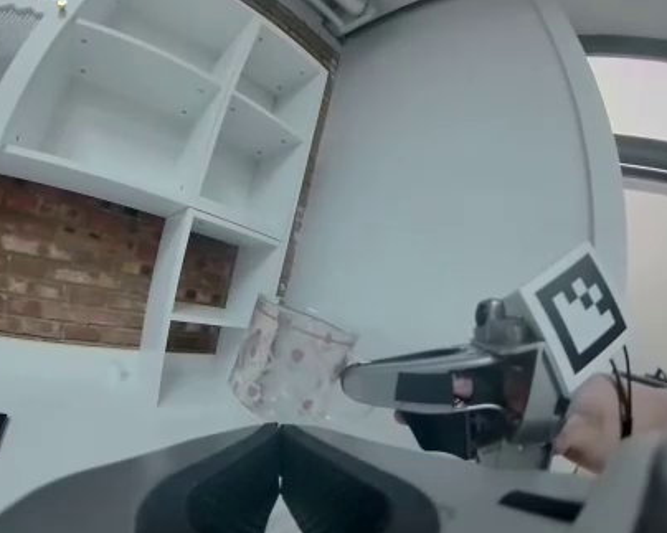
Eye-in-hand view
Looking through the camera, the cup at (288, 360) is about 0.155 meters away.
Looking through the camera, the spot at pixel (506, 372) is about 0.135 meters away.
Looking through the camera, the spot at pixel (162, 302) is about 0.489 meters away.
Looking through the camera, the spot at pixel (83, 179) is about 0.356 meters away.
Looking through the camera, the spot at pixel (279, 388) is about 0.153 meters away.
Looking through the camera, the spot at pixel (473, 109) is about 0.845 meters away.
